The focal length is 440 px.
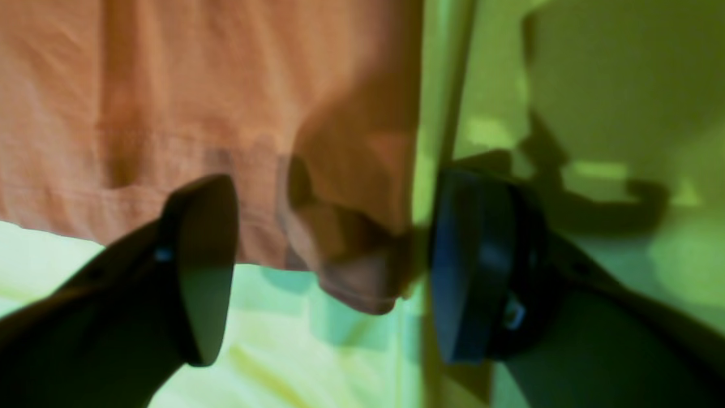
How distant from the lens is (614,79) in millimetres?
110

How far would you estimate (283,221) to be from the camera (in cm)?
14.0

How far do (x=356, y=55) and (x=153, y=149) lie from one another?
3.03 inches

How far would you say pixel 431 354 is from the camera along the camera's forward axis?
0.483 ft

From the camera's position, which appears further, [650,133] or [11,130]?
[11,130]

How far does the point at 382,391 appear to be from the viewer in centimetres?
15.8

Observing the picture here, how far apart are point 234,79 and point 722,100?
0.411ft

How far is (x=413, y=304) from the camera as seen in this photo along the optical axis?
14.1cm

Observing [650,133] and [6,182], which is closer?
[650,133]

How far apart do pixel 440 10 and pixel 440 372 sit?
112 mm

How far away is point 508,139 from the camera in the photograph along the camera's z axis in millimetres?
122

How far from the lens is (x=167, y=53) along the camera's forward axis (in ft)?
0.444

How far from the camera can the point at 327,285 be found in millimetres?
141

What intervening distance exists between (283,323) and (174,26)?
0.107 m

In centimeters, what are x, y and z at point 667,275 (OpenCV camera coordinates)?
(8.1, 1.9, 12.0)

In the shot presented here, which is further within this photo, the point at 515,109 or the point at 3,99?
the point at 3,99

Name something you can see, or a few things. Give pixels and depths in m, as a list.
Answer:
- T-shirt [122, 71]: 0.142 m
- pale yellow cloth [666, 63]: 0.107 m

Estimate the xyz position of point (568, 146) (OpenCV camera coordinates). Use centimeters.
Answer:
(5.4, -1.5, 11.8)
